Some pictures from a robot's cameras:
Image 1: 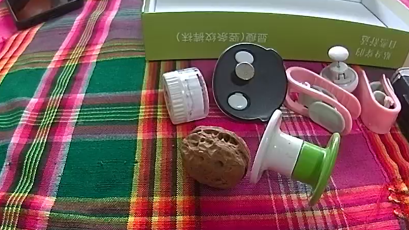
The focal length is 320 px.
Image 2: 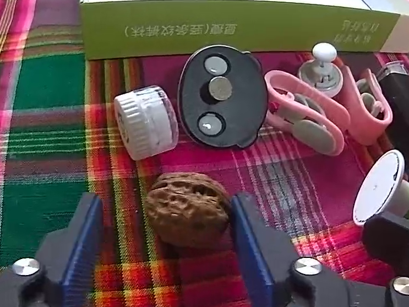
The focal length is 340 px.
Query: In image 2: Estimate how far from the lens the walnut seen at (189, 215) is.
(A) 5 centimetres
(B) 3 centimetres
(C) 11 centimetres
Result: C
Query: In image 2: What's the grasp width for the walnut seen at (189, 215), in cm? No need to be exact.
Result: 3 centimetres
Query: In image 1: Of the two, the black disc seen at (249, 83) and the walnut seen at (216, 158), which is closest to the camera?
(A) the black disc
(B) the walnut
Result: B
